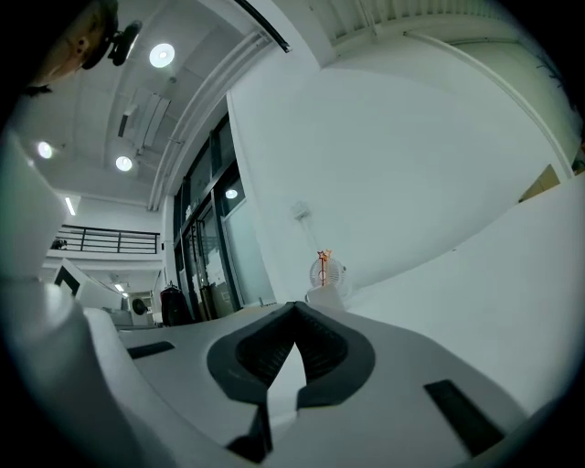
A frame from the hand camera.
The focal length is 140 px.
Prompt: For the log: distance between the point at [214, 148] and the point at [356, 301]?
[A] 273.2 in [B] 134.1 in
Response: [B] 134.1 in

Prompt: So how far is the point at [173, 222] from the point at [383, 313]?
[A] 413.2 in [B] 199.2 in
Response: [B] 199.2 in

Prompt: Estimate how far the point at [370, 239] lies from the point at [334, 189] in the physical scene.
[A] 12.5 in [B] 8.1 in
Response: [A] 12.5 in

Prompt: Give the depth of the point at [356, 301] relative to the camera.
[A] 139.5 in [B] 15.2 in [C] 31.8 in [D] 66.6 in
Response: [B] 15.2 in

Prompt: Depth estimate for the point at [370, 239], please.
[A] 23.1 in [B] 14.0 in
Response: [A] 23.1 in

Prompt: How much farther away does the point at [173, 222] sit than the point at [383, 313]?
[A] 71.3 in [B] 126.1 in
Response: [B] 126.1 in

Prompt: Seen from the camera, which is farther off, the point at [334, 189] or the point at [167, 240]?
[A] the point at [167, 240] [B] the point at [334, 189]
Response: [A] the point at [167, 240]

